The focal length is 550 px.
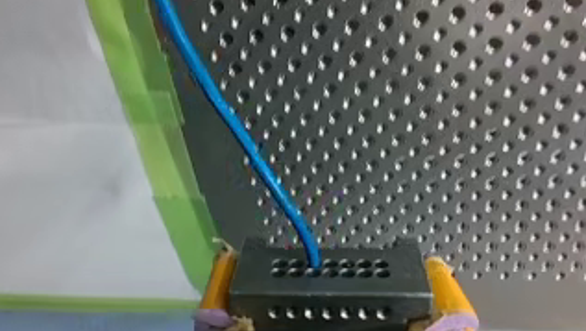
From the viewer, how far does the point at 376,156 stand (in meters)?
0.383

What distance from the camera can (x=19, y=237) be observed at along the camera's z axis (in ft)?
1.754

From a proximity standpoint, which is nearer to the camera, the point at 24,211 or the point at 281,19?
the point at 281,19

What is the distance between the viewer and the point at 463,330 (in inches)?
4.53

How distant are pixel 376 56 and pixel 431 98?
4.5cm

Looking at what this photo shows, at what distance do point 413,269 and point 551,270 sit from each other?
0.344 m

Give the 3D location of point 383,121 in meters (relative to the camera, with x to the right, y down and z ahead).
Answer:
(0.060, -0.029, 0.365)

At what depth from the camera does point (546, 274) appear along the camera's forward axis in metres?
0.414

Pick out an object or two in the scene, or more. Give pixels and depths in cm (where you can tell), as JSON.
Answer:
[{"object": "black connector", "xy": [328, 281], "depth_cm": 11.5}, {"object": "blue cable", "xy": [224, 111]}, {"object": "green tape", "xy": [148, 128], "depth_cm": 41.2}]

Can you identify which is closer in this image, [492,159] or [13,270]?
[492,159]

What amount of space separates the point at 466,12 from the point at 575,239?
0.190 metres

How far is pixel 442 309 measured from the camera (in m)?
0.113

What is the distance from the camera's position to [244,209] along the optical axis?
1.447 feet

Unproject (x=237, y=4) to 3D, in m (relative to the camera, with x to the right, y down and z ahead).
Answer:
(-0.033, -0.096, 0.341)

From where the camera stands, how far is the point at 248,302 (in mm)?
114

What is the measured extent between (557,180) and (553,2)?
4.94 inches

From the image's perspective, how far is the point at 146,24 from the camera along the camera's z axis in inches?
14.28

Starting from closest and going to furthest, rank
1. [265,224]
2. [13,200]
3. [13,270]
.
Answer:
[265,224] < [13,200] < [13,270]
